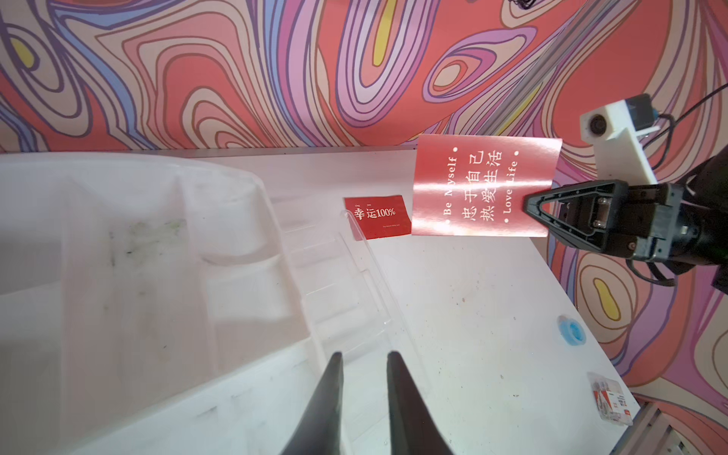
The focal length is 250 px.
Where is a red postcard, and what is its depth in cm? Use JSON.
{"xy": [476, 174], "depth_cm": 26.3}
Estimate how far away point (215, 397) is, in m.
0.150
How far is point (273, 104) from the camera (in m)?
0.482
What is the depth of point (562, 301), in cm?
61.6
